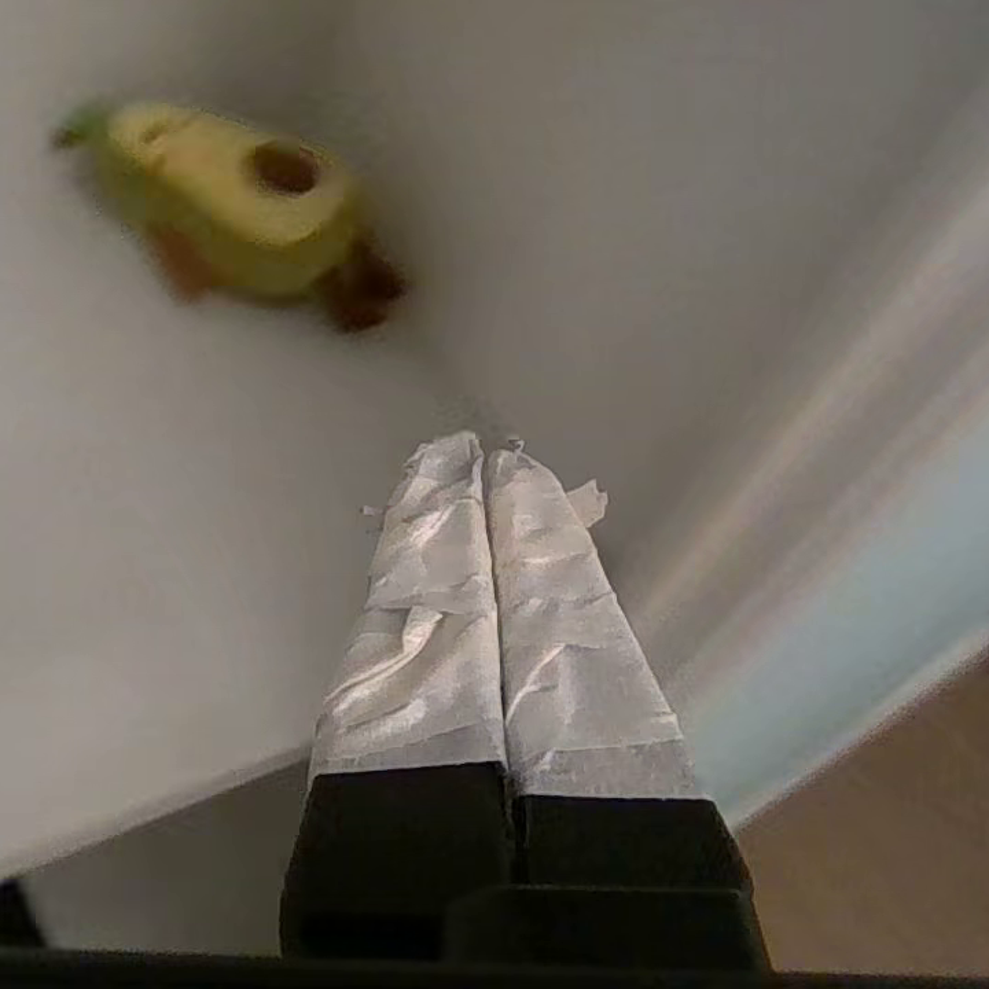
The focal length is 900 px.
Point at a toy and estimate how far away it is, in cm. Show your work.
Position in the image: (261, 210)
Opposite edges: (209, 290), (250, 127)
Apparent size = sqrt((250 - 209)^2 + (290 - 127)^2) = 168 px
Real size ≈ 13.9 cm
Distance = focal length * real size / apparent size = 900 * 13.9 / 168 = 74.5 cm
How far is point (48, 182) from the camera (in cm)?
74.1
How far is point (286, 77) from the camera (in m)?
0.798
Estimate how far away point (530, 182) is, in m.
0.680
